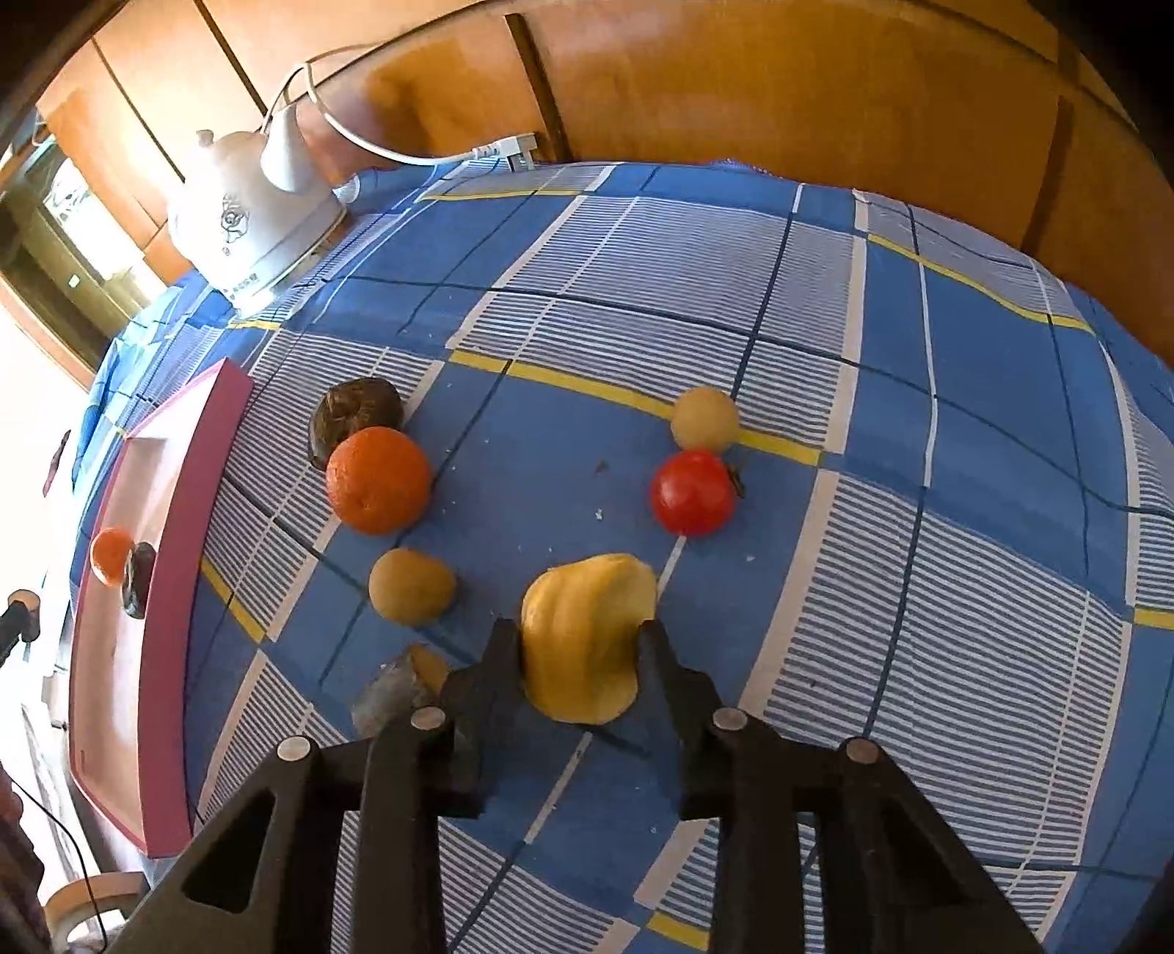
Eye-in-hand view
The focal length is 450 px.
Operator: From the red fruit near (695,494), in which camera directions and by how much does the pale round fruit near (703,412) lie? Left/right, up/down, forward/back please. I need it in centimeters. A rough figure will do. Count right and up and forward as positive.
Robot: (1, 3, 1)
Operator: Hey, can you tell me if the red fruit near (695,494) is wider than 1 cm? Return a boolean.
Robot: True
